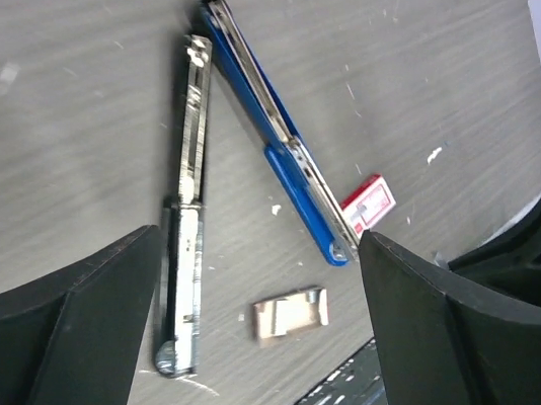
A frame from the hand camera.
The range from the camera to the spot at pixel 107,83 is 30.3 cm.
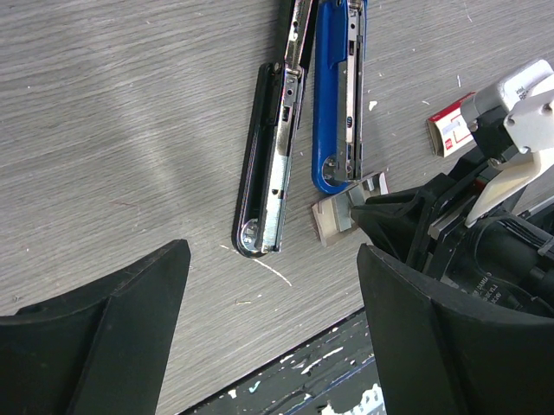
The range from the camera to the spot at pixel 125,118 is 22.9 cm.
